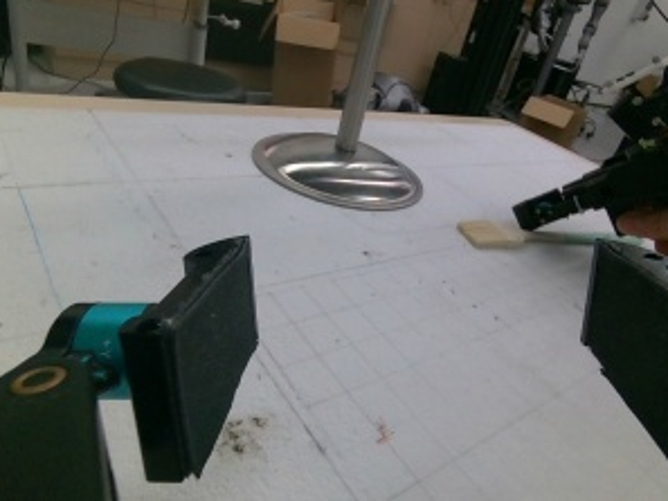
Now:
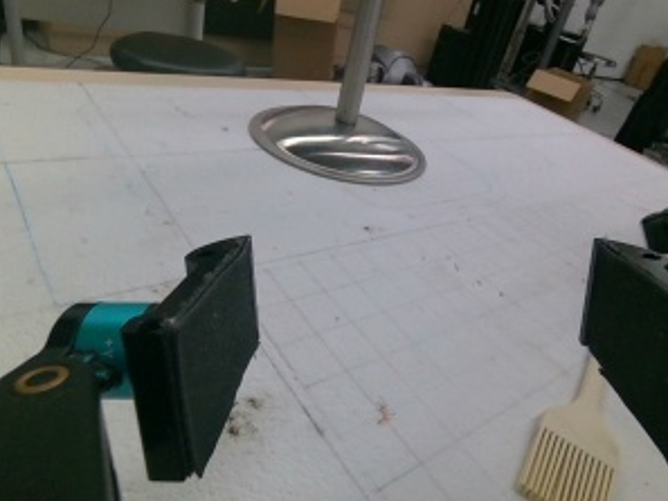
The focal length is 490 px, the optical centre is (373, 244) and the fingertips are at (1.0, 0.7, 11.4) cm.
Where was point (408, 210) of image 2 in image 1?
[406, 235]
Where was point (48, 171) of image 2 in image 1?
[59, 196]
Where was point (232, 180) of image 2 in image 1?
[236, 205]
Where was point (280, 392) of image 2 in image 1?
[282, 411]
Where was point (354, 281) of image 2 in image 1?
[353, 305]
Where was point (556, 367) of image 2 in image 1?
[550, 389]
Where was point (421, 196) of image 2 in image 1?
[419, 222]
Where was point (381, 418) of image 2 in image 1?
[380, 438]
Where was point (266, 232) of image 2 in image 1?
[269, 256]
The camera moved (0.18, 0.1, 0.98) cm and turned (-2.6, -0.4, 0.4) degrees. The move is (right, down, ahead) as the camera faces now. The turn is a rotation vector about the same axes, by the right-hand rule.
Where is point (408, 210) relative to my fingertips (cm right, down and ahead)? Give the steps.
In image 1: (406, 235)
Lens distortion: small
Corrected for the turn = (406, 235) rotated by (2.6, 0.4, -0.4) degrees = (409, 212)
Shift in y = 212 − 210 = 2 px, too small to triangulate
Depth by eye ≈ 34.2 cm
Right of the camera = (x − centre x) × depth / focal length = (408 − 373) × 34.2 / 490 = 2.4 cm
Down from the camera = (y − centre y) × depth / focal length = (210 − 244) × 34.2 / 490 = -2.4 cm
From the fingertips = (right, down, depth) − fingertips = (2.4, -2.4, 34.2) − (1.0, 0.7, 11.4) = (1.4, -3.1, 22.8) cm
Between the fingers? no
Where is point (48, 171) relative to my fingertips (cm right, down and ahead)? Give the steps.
In image 1: (59, 196)
Lens distortion: small
Corrected for the turn = (59, 196) rotated by (2.6, 0.4, -0.4) degrees = (62, 176)
Shift in x = 62 − 48 = 14 px
Pixels from centre = 62 − 373 = -311 px
Depth = (focal length × move right − pixels from centre × move ahead) / shift = (490 × 0.18 − (-311) × 0.98) / 14 = (88.2 − (-304.78)) / 14 = 392.98 / 14 = 28.1 cm
Right of the camera ≈ -18.9 cm
Down from the camera ≈ -4.2 cm
From the fingertips = (right, down, depth) − fingertips = (-18.9, -4.2, 28.1) − (1.0, 0.7, 11.4) = (-19.9, -4.9, 16.7) cm
Between the fingers? no
